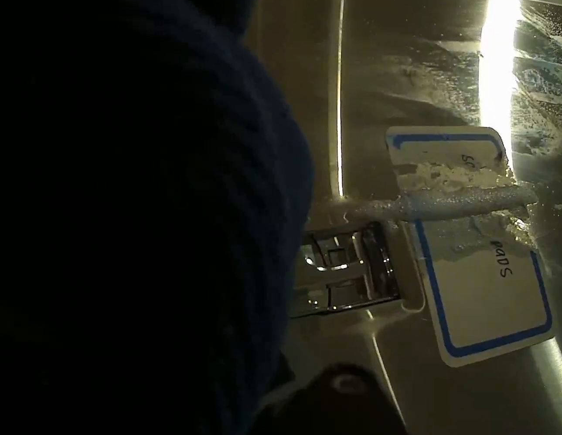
**Question:** Distance of the label at (x=490, y=267) from the lens? A rough figure will do. Answer in a sentence.
**Answer:** The label at (x=490, y=267) appears at a camera distance of 0.16 m.

**Question:** If you measured straight from the label at (x=490, y=267) to pixel (x=387, y=123) with a ruler, what would you get? A rough figure will do. Answer in a sentence.
**Answer:** In the real scene, the label at (x=490, y=267) and pixel (x=387, y=123) are separated by 0.06 m, point to point.

**Question:** Let me check the distance from pixel (x=428, y=162) to pixel (x=371, y=260). A rough figure will do. Answer in a sentence.
**Answer:** The direct distance between pixel (x=428, y=162) and pixel (x=371, y=260) works out to 0.05 m.

**Question:** From where this photo was taken, how far away is pixel (x=396, y=30)? A rough figure will do. Answer in a sentence.
**Answer:** Judging by eye, pixel (x=396, y=30) is 0.18 m from the camera.

**Question:** how far away is pixel (x=371, y=339) from the camera in this shot
A rough figure will do. Answer in a sentence.
**Answer:** Pixel (x=371, y=339) is at a depth of 0.14 m.

**Question:** Depth to pixel (x=428, y=162), please. A rough figure will do. Answer in a sentence.
**Answer:** Pixel (x=428, y=162) lies at roughly 0.16 m from the camera.

